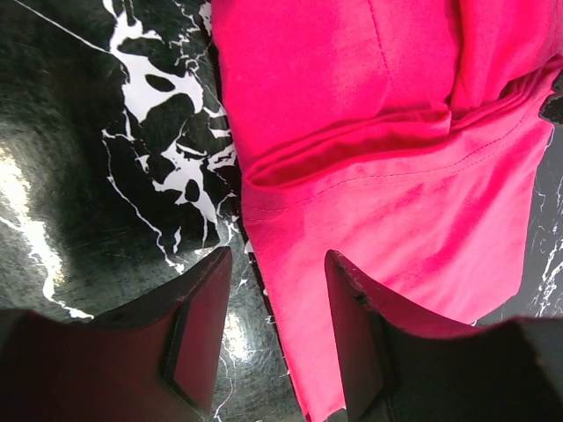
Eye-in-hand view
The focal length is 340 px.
<question>In the actual world, the point at (183, 136) is how far from the point at (387, 406) (inches)? No need to be exact.</question>
<answer>4 inches</answer>
<question>Can you tell how much farther the camera is from the point at (385, 124) than from the point at (387, 406) (inches)? No need to be exact.</question>
<answer>3 inches</answer>
<question>Along the camera's optical axis, how much farther is the point at (286, 372) than the point at (59, 95) (inches)? No need to be exact.</question>
<answer>4 inches</answer>
<question>what depth is the point at (85, 114) at
(in inches) No need to be exact.</question>
<answer>4 inches</answer>
<question>Does the point at (470, 305) or the point at (183, 136) sit farther from the camera?</question>
<answer>the point at (470, 305)</answer>
